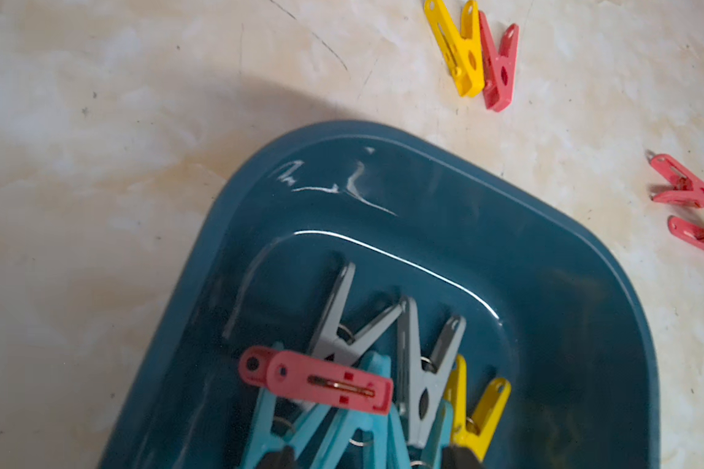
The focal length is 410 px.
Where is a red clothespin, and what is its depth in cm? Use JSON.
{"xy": [303, 377], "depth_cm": 12.9}
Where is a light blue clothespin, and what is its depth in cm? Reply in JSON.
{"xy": [348, 420], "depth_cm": 15.4}
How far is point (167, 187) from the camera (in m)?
0.162
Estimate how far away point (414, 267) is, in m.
0.190
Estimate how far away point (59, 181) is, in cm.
14.9
